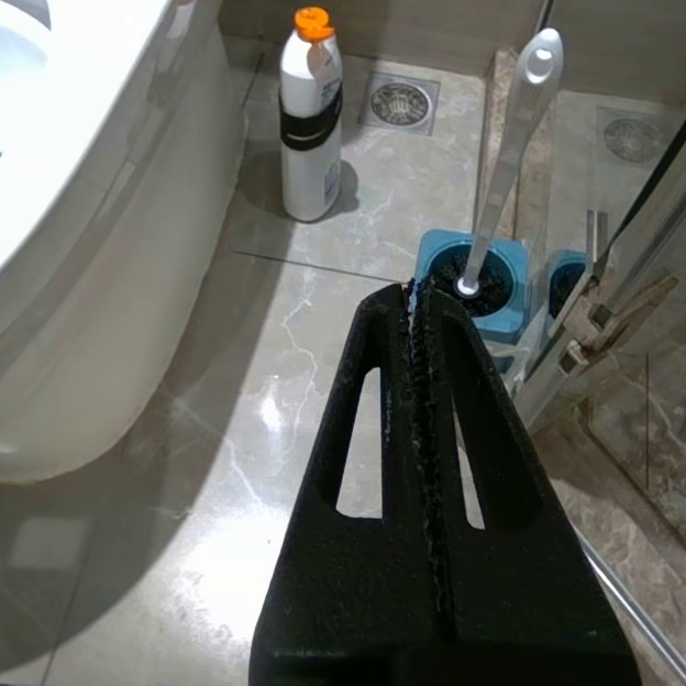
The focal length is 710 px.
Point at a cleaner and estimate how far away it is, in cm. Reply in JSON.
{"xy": [313, 97], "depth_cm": 68.2}
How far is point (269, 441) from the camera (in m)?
0.730
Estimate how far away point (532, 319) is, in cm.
60.8
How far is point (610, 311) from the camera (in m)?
0.439
